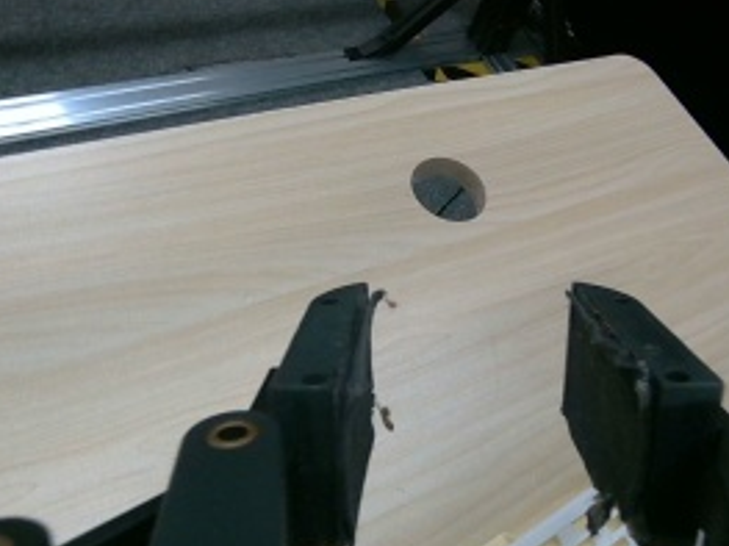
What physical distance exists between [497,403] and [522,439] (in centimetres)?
2.2

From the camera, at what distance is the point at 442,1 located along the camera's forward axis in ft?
4.09

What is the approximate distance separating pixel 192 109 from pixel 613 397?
1.18 metres

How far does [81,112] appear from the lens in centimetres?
108.8

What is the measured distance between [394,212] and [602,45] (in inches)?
41.32

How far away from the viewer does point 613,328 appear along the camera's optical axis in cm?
8.3

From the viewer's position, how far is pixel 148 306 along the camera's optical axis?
0.965 feet

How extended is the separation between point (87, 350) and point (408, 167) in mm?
205

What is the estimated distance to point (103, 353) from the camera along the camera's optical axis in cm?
27.9

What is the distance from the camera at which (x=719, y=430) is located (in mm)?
66

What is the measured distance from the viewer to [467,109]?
1.356 ft

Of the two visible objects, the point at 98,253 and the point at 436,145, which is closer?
the point at 98,253

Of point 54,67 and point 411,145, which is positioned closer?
point 411,145

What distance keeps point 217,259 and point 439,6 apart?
1.11 metres

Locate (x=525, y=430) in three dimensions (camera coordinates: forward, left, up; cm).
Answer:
(30.1, -8.3, -8.1)

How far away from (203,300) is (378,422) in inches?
4.07

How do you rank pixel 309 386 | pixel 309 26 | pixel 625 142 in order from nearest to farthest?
pixel 309 386 < pixel 625 142 < pixel 309 26

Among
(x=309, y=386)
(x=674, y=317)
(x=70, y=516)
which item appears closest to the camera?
(x=309, y=386)

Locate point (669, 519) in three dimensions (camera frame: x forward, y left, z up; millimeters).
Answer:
(71, -38, -31)

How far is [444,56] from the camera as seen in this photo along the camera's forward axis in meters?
1.37

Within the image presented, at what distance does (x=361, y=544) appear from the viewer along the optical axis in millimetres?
259

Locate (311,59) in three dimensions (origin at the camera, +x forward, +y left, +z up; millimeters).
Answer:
(1284, 107, 445)

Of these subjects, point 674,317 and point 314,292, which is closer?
point 314,292
